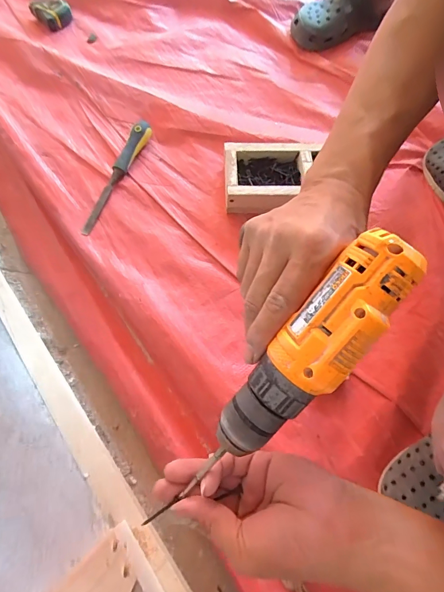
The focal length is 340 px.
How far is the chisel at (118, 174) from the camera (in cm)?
59.7
